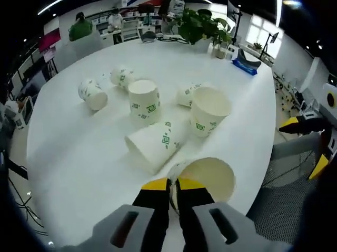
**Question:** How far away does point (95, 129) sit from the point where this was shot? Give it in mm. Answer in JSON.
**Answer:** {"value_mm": 218}

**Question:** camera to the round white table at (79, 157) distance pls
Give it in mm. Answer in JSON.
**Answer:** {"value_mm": 175}

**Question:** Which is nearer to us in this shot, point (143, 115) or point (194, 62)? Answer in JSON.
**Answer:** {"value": "point (143, 115)"}

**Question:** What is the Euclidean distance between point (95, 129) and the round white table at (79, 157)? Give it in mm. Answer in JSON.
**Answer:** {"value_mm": 78}

